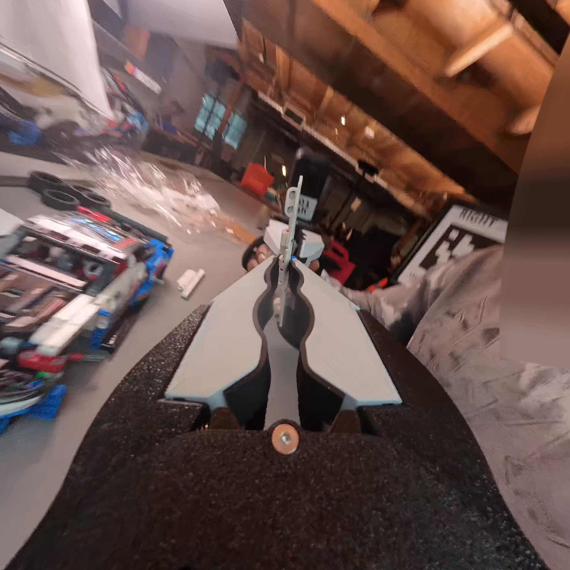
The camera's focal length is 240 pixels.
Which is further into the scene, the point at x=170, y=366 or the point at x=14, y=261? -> point at x=14, y=261
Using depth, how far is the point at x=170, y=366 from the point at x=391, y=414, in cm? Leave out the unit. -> 6.3
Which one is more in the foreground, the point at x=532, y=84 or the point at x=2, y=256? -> point at x=2, y=256
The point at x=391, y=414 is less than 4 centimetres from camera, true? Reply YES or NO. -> NO
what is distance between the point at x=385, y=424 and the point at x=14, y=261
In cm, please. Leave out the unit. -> 26.1
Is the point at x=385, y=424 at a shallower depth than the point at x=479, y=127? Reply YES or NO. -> YES
